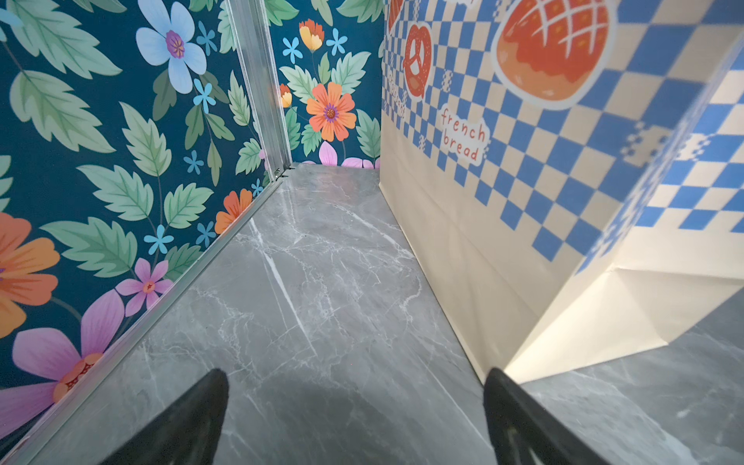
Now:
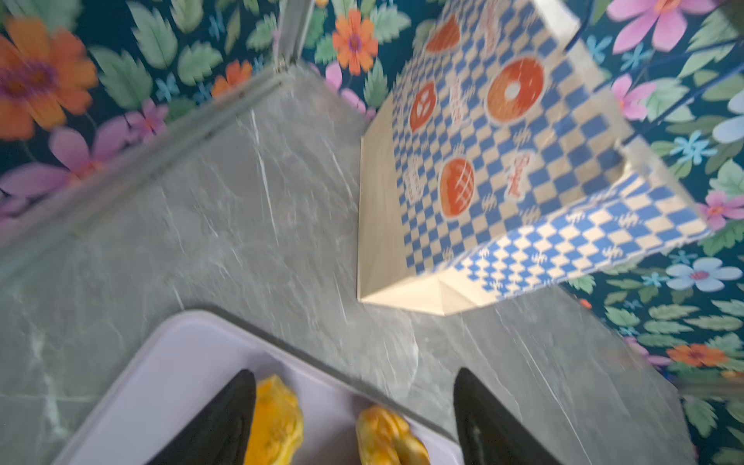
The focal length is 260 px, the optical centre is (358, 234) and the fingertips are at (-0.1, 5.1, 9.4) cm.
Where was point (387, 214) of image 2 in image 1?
[451, 216]
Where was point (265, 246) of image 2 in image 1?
[296, 366]
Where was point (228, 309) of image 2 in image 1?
out of view
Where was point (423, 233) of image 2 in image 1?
[537, 176]
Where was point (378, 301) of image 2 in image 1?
[528, 374]
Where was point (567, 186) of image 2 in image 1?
out of view
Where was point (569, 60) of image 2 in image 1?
out of view
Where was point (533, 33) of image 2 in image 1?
out of view
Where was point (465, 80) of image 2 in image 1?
out of view
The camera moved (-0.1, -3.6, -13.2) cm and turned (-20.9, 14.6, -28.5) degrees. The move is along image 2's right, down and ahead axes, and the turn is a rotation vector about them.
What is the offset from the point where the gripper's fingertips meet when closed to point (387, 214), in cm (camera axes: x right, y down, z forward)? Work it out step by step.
Match in image 1: (451, 216)
Lens distortion: small
Without the rotation = (451, 216) rotated by (20.9, -14.6, 28.5) degrees = (407, 154)
Parallax in y = 154 - 214 = -60 px
Pixels from centre = 154 - 234 = -80 px
Depth = (focal length * move down - pixels from centre * move ahead) / parallax = (260 * (-3.6) - (-80) * (-13.2)) / (-60) = (-936 - 1056) / (-60) = -1992 / (-60) = 33.2 cm
Right of the camera ≈ 3.7 cm
Down from the camera ≈ -2.4 cm
From the fingertips = (right, down, depth) - fingertips = (3.7, -2.4, 33.2) - (-0.1, 5.1, 9.4) = (3.8, -7.5, 23.8) cm
Between the fingers? no
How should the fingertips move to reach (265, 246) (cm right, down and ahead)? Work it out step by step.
Match in image 1: (296, 366)
Lens distortion: small
Without the rotation = (296, 366) rotated by (20.9, -14.6, 28.5) degrees = (195, 211)
Parallax in x = 195 - 265 = -70 px
Pixels from centre = 195 - 358 = -163 px
Depth = (focal length * move right - pixels from centre * move ahead) / parallax = (260 * (-0.1) - (-163) * (-13.2)) / (-70) = (-26 - 2151.6) / (-70) = -2177.6 / (-70) = 31.1 cm
Right of the camera = (x - centre x) * depth / focal length = (265 - 358) * 31.1 / 260 = -11.1 cm
Down from the camera = (y - centre y) * depth / focal length = (246 - 234) * 31.1 / 260 = 1.4 cm
From the fingertips = (right, down, depth) - fingertips = (-11.1, 1.4, 31.1) - (-0.1, 5.1, 9.4) = (-11.0, -3.7, 21.7) cm
Between the fingers? no
